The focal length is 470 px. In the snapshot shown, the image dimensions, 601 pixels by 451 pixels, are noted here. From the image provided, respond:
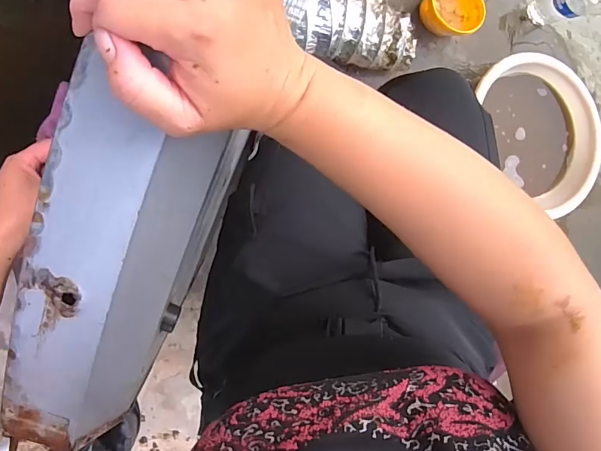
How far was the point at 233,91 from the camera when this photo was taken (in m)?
0.190

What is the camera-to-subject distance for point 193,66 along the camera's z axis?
0.174 m

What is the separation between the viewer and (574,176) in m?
0.989

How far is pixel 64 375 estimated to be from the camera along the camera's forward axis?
240 millimetres

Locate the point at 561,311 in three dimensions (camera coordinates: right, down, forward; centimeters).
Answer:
(14.9, 4.1, 22.7)

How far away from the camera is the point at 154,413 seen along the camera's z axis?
1.130 metres

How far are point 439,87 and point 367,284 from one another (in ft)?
0.922

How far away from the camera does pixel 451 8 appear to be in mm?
957

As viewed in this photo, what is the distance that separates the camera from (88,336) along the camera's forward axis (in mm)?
236

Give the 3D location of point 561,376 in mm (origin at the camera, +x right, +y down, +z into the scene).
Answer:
(147, 74, 216)

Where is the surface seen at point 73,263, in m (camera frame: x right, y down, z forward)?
(-0.119, 0.018, 0.224)

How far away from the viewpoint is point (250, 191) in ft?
1.643

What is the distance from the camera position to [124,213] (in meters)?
0.222
